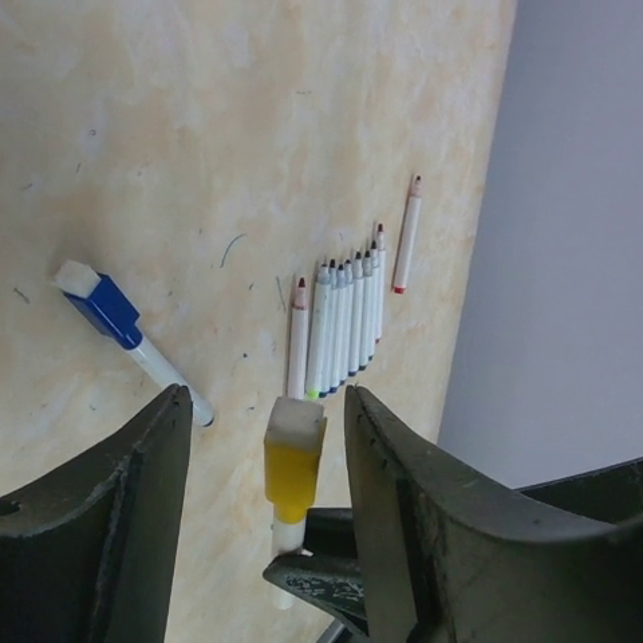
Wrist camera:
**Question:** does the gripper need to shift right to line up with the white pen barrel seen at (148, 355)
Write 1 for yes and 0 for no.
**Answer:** 0

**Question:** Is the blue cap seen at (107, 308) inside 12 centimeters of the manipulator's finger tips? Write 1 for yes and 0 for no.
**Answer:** 1

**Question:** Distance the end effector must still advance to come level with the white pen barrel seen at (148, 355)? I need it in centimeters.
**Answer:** 4.9 centimeters

